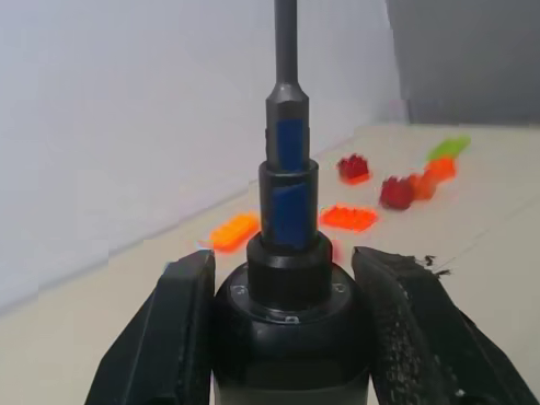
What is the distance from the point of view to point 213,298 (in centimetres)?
8.9

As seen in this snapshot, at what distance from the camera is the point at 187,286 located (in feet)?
0.24

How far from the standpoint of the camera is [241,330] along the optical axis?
0.08m

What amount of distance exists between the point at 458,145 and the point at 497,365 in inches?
24.36

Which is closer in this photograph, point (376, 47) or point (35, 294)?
point (35, 294)

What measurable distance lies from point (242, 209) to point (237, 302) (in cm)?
53.8

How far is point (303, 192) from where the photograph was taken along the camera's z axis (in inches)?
3.03

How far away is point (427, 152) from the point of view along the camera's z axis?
2.085ft

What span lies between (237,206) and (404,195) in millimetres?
250

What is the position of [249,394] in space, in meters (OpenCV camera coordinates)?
(-0.004, 0.036, 0.079)

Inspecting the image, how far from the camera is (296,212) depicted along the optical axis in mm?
77

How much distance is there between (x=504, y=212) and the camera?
0.43 metres

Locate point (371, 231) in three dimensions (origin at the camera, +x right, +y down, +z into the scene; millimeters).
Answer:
(108, 31, 466)

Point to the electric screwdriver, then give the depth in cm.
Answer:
(291,396), 7.7 cm

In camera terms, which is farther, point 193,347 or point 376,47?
point 376,47

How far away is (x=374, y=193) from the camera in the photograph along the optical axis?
1.812ft

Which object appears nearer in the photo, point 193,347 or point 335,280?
point 193,347

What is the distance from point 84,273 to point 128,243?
0.08 m
